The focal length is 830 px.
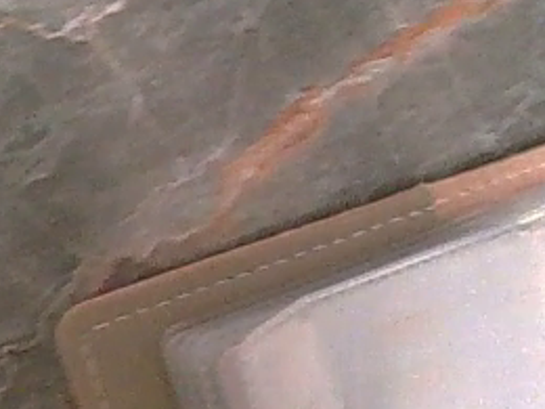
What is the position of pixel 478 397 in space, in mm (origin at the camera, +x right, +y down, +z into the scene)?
(31, 29, 127)

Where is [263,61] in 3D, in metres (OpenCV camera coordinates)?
(-0.002, -0.020, 0.119)

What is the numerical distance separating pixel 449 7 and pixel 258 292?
0.050m

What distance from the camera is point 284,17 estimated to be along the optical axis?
0.119 meters

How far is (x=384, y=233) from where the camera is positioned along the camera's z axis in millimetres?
125

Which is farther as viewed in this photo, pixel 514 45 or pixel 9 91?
pixel 514 45

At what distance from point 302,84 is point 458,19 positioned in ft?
0.085

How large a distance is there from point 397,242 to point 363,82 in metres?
0.024

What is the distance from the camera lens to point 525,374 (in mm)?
130

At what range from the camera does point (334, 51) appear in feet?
0.400

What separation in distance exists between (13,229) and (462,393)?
0.070 meters

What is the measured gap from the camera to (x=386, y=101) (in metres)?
0.126

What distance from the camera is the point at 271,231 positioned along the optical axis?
0.123 meters

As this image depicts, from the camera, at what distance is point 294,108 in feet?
0.397

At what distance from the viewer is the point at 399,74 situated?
0.413ft

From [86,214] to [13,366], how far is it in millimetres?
24

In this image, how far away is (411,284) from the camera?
4.71 inches

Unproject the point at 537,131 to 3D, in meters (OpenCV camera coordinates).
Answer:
(0.041, -0.011, 0.136)

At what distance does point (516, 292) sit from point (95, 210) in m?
0.063
